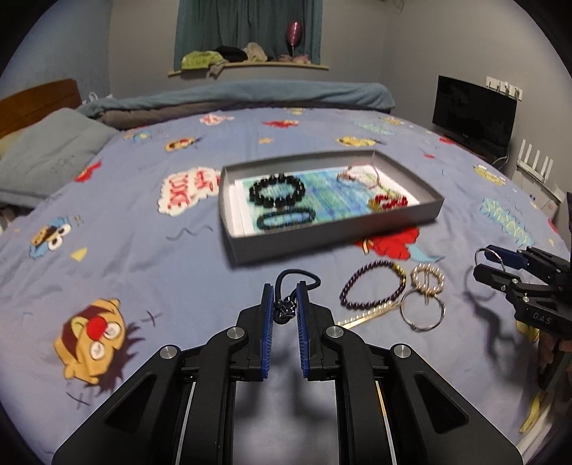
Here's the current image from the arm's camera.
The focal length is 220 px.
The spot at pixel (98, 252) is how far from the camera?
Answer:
Approximately 215 millimeters.
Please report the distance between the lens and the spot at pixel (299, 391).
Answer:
Approximately 124 millimeters.
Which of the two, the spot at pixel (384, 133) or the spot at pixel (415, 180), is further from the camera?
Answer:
The spot at pixel (384, 133).
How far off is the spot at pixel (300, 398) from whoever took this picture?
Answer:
Approximately 120 millimeters.
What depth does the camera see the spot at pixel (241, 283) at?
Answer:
Approximately 204 millimeters.
